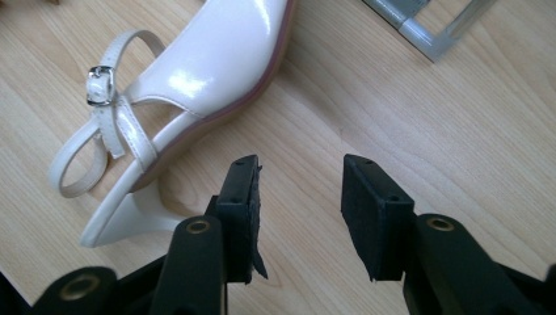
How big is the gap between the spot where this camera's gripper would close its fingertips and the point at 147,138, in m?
0.077

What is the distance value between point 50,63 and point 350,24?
22.1 cm

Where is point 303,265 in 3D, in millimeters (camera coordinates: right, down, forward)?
(17, 71, 186)

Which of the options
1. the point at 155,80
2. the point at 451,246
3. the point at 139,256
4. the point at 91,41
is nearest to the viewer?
the point at 451,246

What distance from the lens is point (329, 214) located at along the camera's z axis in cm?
19.1

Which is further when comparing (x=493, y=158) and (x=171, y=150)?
(x=493, y=158)

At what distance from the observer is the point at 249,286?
0.184 m

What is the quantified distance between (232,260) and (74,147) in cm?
12.3

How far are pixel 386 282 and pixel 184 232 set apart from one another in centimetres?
16.2

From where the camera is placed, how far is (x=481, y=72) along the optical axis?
8.09 inches

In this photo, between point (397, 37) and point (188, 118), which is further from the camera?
point (397, 37)

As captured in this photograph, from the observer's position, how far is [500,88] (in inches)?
8.03

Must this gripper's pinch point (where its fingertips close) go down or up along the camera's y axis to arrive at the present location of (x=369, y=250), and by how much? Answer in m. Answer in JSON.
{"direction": "down", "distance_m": 0.020}

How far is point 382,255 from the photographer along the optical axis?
0.247 ft

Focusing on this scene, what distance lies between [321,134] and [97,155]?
0.152 meters

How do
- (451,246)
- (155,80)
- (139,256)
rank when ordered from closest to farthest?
(451,246) < (155,80) < (139,256)

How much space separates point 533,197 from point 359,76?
0.471 feet

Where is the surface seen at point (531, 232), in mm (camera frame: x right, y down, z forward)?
(170, 51, 190)

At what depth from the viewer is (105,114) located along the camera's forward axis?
0.425 feet

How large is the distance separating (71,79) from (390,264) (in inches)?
9.24

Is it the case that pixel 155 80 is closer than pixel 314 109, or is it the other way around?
pixel 155 80

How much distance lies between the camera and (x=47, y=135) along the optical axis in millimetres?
197

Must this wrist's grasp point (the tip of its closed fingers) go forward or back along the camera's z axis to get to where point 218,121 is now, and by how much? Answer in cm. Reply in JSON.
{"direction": "forward", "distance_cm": 3.8}

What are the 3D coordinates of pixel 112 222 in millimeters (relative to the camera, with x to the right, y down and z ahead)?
(-86, 34, 147)

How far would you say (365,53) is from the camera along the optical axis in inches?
8.16

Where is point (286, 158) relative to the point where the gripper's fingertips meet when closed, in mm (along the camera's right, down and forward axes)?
(-3, -6, 84)

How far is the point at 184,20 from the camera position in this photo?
210 millimetres
